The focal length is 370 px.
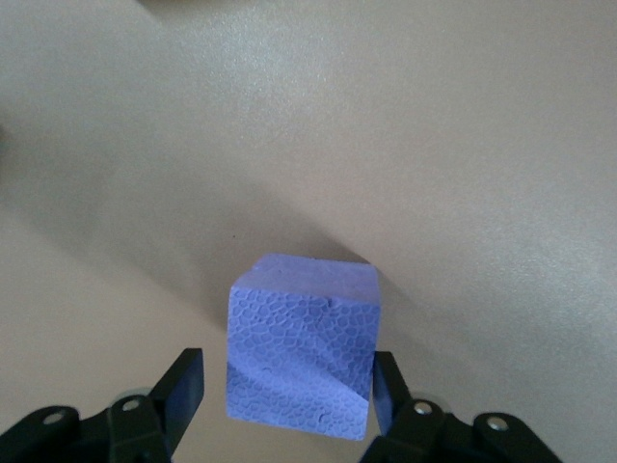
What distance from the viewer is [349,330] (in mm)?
143

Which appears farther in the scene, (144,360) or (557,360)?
(144,360)

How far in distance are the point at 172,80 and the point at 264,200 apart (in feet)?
0.261

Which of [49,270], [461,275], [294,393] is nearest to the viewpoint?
[294,393]

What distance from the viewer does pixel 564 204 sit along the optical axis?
0.180m

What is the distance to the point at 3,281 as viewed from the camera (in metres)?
0.234

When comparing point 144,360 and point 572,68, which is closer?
point 572,68

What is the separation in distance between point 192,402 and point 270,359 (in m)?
0.033

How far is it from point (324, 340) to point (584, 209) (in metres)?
0.142

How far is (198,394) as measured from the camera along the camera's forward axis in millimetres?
150

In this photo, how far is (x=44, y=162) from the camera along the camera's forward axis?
0.706 feet

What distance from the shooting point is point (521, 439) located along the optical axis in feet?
0.314

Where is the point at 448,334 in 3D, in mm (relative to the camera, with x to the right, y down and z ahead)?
(74, 53, 200)

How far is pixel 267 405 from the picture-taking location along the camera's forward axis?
15.4 centimetres

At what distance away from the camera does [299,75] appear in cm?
18.7

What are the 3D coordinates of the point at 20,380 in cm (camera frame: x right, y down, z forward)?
(-19.3, 9.6, 24.6)

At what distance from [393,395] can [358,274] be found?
0.221 ft

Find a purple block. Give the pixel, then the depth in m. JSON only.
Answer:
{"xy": [301, 344], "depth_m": 0.147}
